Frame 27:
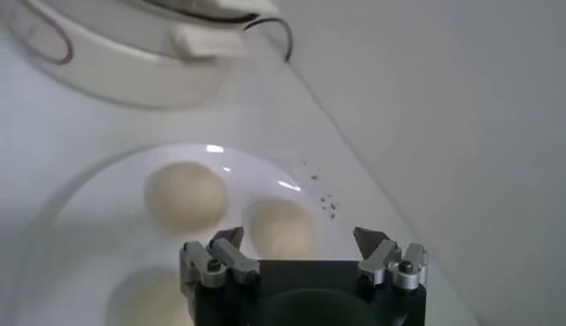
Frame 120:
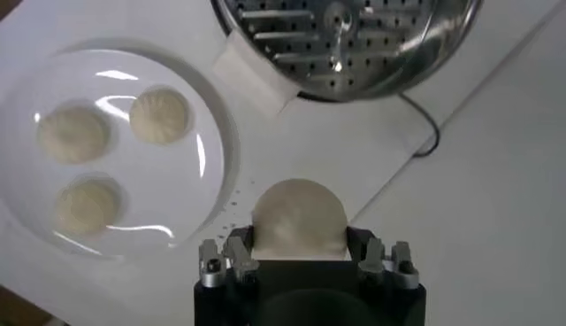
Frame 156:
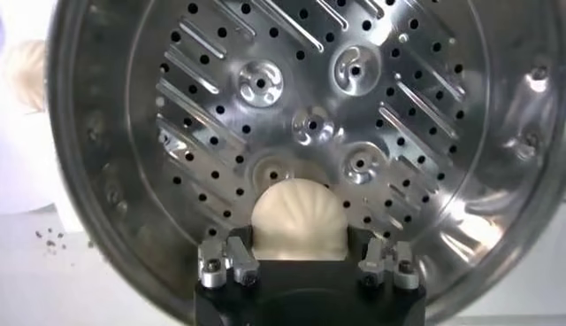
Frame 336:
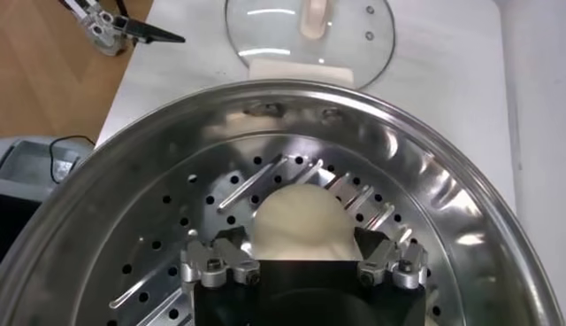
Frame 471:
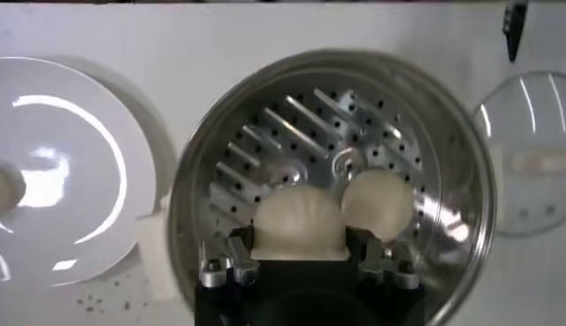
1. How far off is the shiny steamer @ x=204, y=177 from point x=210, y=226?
Around 0.053 metres, point to point.
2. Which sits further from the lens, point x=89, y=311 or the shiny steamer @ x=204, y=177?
Point x=89, y=311 is more distant.
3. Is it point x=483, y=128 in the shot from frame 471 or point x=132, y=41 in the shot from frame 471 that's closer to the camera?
It looks like point x=132, y=41 in the shot from frame 471 is nearer.
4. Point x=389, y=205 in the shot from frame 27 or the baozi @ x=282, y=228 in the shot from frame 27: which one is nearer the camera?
The baozi @ x=282, y=228 in the shot from frame 27 is closer to the camera.
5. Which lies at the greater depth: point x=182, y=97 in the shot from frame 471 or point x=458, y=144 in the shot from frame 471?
Point x=182, y=97 in the shot from frame 471, it's more distant.
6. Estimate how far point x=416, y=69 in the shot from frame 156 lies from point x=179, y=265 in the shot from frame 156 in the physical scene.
About 0.233 metres.
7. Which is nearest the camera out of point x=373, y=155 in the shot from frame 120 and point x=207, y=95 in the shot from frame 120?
Should be point x=207, y=95 in the shot from frame 120.
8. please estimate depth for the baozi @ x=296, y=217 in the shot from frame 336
I'd estimate 0.226 metres.
